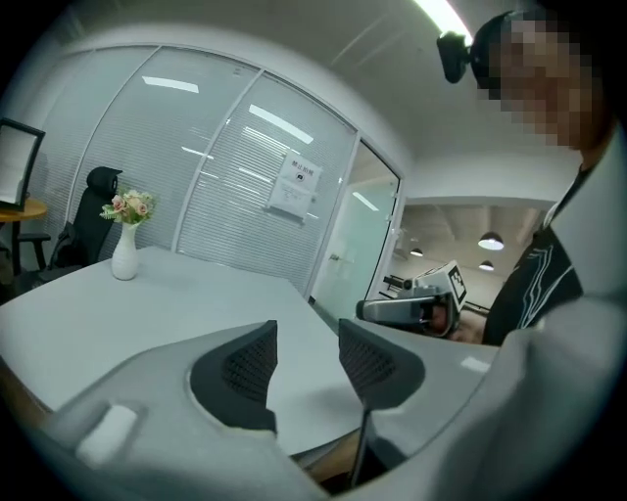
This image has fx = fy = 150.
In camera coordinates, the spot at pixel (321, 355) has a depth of 40.6 centimeters.
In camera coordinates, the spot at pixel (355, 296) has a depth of 188.0 centimeters.
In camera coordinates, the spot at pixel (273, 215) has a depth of 107.8 centimeters.
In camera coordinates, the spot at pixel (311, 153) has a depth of 113.0 centimeters.
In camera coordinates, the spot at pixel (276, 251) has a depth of 113.3 centimeters.
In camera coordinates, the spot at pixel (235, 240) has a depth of 97.5 centimeters.
